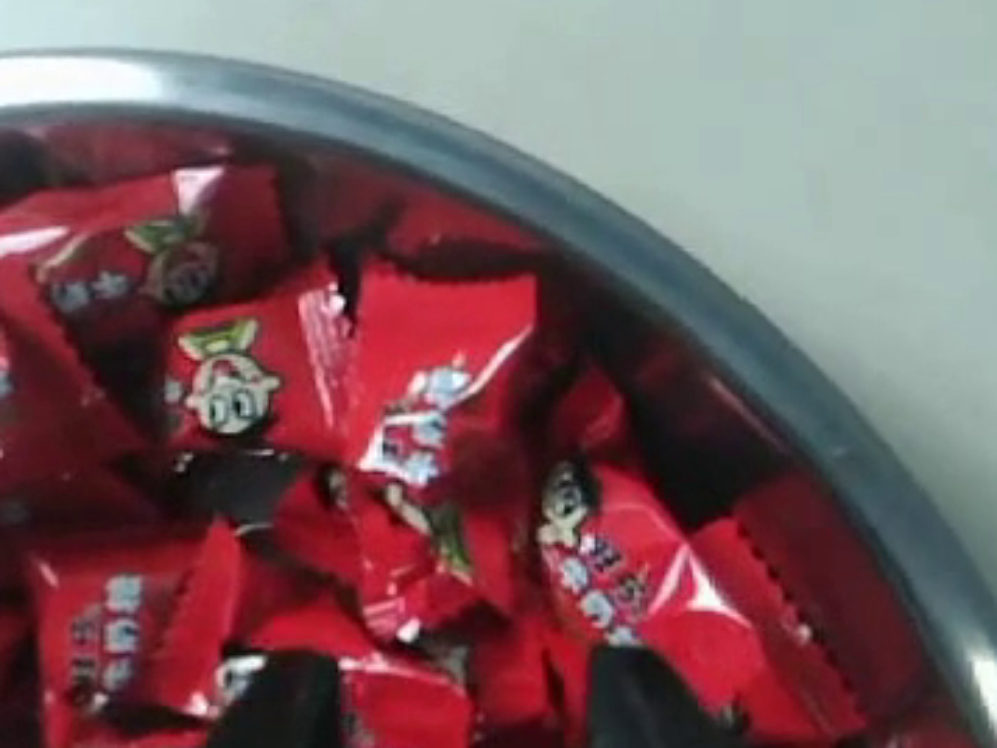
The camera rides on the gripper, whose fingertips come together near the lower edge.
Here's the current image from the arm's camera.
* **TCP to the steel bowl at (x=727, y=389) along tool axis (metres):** 0.038
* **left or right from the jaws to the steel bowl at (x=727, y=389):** right
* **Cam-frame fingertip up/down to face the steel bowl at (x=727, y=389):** up
